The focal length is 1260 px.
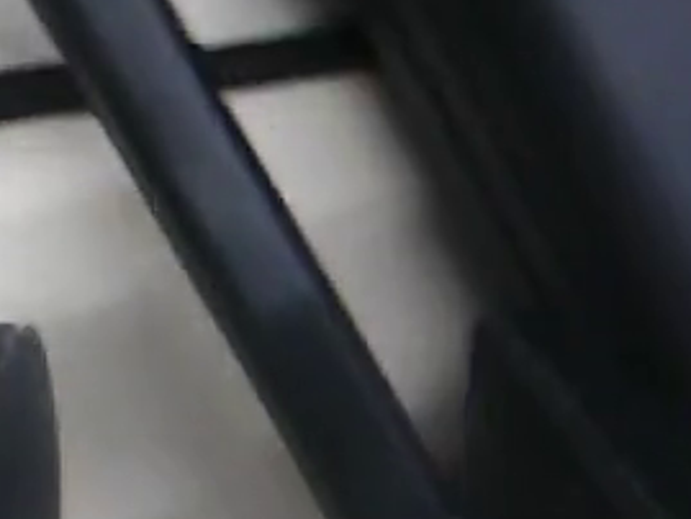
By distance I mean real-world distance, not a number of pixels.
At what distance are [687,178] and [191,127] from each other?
2.25 inches

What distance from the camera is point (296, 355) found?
5.48 inches

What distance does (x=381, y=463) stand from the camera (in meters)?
0.143

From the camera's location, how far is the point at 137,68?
131 mm

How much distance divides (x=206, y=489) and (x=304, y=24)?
72mm

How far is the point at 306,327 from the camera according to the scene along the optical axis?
0.139 metres

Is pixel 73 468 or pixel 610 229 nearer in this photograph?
pixel 610 229

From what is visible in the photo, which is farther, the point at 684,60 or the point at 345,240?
the point at 345,240

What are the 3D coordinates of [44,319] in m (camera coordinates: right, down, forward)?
(-0.044, 0.009, 0.184)

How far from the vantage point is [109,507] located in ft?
0.627

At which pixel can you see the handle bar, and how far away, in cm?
(209, 191), 13.5 cm

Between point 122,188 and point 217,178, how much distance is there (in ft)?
0.173

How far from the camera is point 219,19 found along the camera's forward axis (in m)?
0.184

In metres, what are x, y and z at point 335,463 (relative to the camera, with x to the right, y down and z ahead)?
(-0.001, 0.022, 0.142)

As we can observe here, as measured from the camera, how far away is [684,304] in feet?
0.495

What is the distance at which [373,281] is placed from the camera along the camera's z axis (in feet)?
0.649
